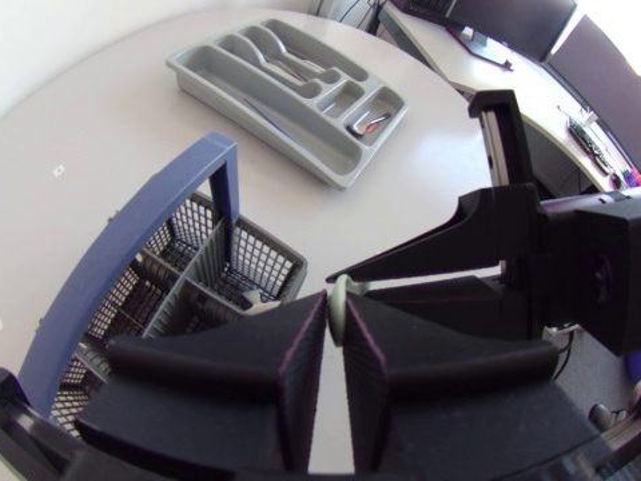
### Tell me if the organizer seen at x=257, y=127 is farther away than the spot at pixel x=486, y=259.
yes

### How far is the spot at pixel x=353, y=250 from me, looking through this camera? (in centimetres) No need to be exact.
Its depth is about 38 centimeters.

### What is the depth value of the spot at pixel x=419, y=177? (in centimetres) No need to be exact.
Its depth is about 48 centimeters.

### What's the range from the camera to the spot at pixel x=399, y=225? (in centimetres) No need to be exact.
Roughly 42 centimeters from the viewpoint.

